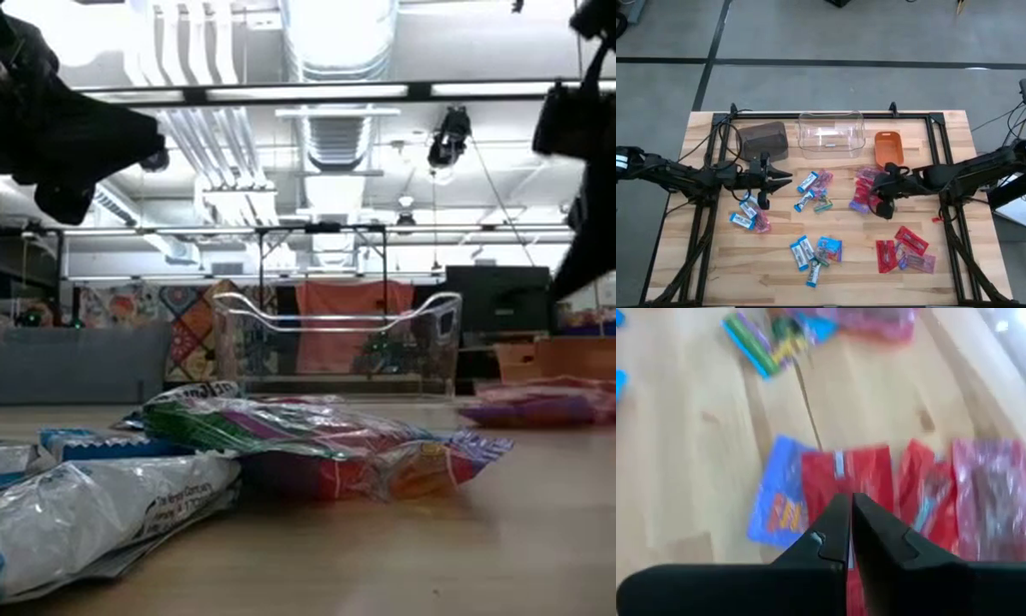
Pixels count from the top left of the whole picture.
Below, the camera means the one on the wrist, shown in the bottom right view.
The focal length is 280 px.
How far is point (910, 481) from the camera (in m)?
0.190
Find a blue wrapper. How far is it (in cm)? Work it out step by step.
Location: (774, 500)
Edges: (772, 544), (800, 443)
Span in the image = √((800 - 772)² + (544 - 443)²) = 105 px
Actual span ≈ 7.1 cm
Distance from the camera = focal length · actual span / span in the image = 280 · 7.1 / 105 = 18.9 cm
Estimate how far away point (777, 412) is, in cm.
21.5
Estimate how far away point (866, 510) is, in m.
0.088
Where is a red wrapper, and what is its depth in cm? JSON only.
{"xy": [843, 483], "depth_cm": 18.0}
